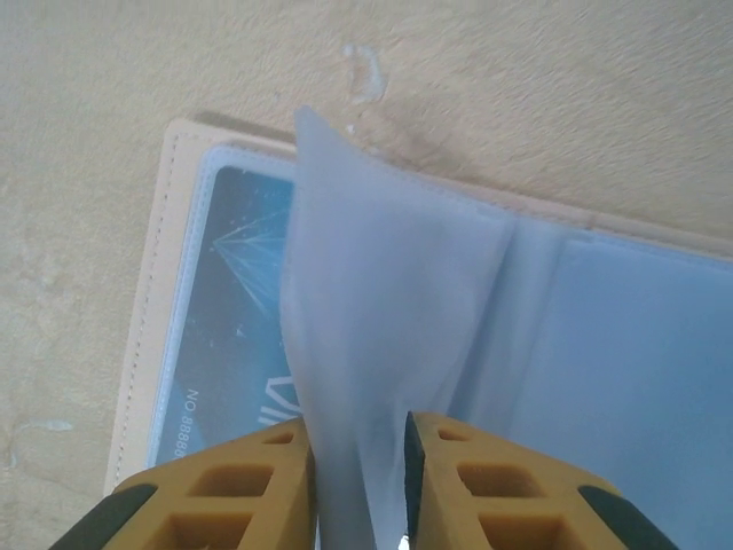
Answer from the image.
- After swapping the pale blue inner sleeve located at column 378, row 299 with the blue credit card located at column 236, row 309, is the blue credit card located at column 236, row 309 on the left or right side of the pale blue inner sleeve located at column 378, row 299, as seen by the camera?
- Right.
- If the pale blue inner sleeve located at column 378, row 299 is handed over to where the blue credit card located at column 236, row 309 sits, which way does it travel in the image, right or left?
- Left.
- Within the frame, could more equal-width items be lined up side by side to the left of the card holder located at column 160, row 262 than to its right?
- No.
